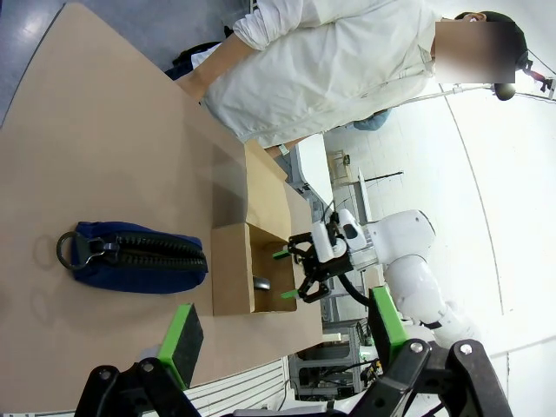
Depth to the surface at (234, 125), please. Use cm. Approximately 85.4 centimeters.
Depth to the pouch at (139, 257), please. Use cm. Approximately 34.5 centimeters.
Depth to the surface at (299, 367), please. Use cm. Approximately 258.5 centimeters.
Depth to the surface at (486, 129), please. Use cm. Approximately 375.0 centimeters.
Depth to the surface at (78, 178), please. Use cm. Approximately 36.6 centimeters.
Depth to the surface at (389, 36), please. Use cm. Approximately 62.0 centimeters.
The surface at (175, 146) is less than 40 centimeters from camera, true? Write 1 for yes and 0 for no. 0
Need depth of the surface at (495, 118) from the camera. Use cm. Approximately 370.4 centimeters.
